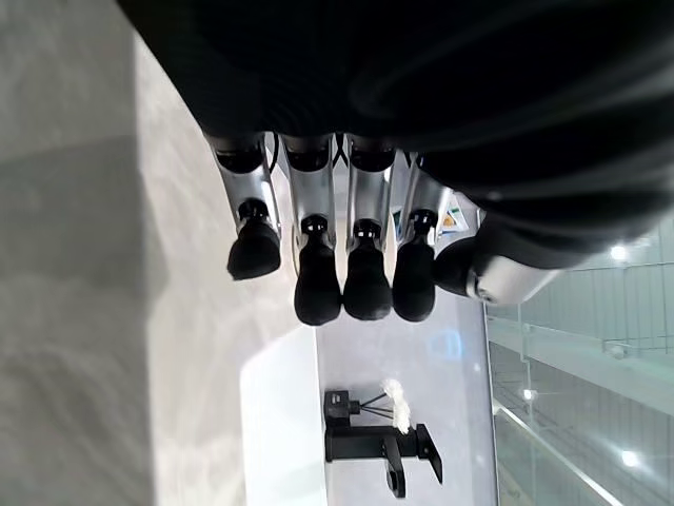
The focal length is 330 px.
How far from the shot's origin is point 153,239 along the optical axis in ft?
0.559

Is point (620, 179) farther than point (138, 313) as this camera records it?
No

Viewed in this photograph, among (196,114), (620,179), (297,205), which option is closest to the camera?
(620,179)

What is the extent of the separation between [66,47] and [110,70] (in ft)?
0.084

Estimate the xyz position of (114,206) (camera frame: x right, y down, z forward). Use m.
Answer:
(-0.118, -0.034, 0.168)

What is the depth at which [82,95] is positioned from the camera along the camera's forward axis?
0.165m

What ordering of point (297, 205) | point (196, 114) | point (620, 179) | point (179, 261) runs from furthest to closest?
point (179, 261) > point (297, 205) > point (196, 114) > point (620, 179)

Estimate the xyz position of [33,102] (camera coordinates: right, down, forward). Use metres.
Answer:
(-0.159, -0.086, 0.165)

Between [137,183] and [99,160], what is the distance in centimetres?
2.2

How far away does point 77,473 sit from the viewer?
0.177 m

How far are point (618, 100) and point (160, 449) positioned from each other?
22.2 centimetres

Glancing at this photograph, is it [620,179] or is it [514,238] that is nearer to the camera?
[620,179]

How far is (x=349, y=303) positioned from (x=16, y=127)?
196 millimetres

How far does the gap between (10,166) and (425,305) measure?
0.219 m

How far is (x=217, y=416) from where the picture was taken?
0.230m

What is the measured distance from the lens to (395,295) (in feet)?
0.420

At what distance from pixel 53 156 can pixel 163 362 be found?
0.393ft

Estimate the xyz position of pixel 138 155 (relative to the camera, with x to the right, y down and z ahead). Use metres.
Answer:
(-0.105, -0.059, 0.167)

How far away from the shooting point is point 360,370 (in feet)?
2.160

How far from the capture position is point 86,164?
0.167m

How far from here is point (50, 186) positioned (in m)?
0.168

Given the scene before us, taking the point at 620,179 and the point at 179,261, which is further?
the point at 179,261

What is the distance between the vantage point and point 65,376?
174 mm
